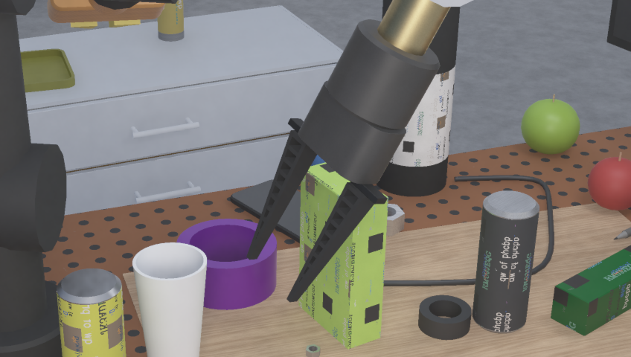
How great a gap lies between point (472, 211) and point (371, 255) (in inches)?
12.59

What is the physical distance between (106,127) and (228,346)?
101.6 cm

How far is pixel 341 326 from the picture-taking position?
113.9cm

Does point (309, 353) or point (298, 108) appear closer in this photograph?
point (309, 353)

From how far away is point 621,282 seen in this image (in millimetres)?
1186

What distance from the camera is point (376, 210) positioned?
3.568ft

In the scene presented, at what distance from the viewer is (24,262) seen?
3.528 ft

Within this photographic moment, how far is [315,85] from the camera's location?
2.236m

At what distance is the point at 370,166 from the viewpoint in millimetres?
923

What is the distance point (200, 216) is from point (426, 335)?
335 mm

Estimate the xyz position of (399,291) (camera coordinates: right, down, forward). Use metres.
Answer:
(0.087, 0.116, 1.236)

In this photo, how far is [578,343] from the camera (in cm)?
115.9

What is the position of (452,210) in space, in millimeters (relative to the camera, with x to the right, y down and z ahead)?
(159, 37, 1399)

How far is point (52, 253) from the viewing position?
129.0 cm

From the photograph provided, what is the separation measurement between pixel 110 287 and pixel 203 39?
1387mm

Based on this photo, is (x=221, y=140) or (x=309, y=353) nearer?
(x=309, y=353)

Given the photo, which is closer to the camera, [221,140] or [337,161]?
[337,161]
